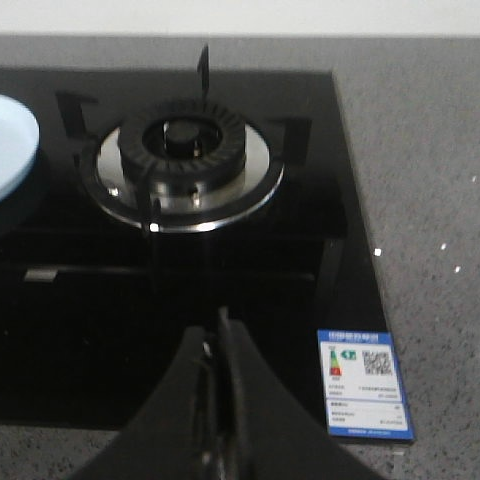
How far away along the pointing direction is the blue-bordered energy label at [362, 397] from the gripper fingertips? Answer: Around 0.138 m forward.
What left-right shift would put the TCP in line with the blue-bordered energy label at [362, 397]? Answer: For the blue-bordered energy label at [362, 397]: 0.086 m to the right.
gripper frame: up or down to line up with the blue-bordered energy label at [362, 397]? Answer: In the tool frame, the vertical direction toward the blue-bordered energy label at [362, 397] is down.
